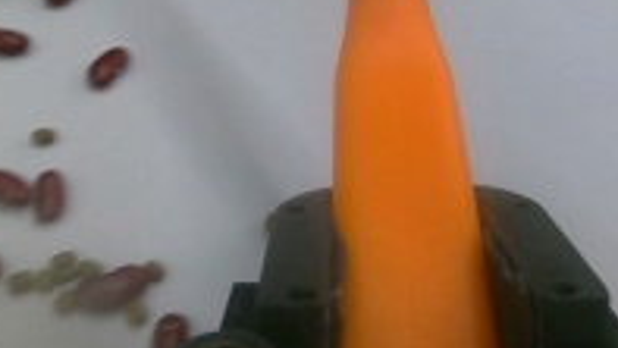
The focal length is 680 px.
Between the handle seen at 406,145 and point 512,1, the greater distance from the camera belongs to point 512,1.
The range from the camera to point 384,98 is 0.096 m.
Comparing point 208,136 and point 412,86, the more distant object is point 208,136.
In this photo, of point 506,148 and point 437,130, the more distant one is point 506,148.
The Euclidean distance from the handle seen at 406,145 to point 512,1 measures 0.191 m.
